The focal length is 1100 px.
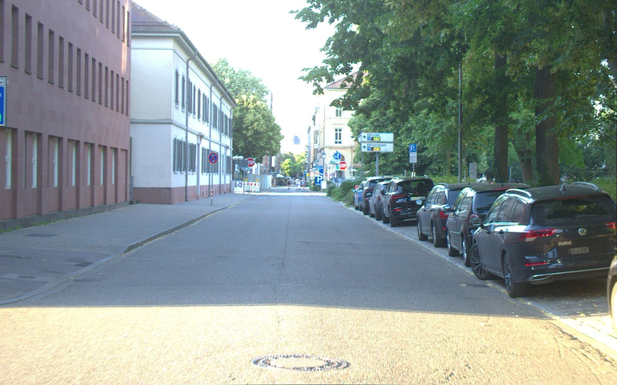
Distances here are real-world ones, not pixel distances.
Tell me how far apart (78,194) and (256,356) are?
26861 millimetres

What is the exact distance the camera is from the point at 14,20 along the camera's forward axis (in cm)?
2631

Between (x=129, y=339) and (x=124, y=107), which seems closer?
(x=129, y=339)

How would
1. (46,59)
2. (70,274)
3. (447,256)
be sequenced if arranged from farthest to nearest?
1. (46,59)
2. (447,256)
3. (70,274)

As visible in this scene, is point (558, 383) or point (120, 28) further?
point (120, 28)

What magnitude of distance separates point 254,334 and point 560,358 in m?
2.80

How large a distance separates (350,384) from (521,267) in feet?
22.3

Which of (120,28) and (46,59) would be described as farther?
(120,28)

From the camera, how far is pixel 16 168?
27.5 metres

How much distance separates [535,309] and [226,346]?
5.56 metres

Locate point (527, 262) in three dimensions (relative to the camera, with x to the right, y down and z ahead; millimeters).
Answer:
(2924, 975, 14570)

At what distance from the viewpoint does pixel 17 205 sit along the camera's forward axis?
89.0ft

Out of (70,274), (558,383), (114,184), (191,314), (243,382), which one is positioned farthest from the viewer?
(114,184)

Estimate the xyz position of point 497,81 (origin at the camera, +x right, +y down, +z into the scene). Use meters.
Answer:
(6.59, -3.68, 37.90)

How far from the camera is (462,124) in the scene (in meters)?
45.5

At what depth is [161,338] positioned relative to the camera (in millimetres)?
10059

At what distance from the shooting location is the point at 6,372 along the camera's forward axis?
27.2 feet

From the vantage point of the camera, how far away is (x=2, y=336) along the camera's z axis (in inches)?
403

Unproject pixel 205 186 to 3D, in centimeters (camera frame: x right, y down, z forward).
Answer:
(-608, -15, 6659)

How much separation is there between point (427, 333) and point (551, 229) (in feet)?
13.0

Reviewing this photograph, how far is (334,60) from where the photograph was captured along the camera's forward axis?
35.0m

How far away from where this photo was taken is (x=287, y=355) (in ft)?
30.6

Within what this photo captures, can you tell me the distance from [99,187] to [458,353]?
30745 mm
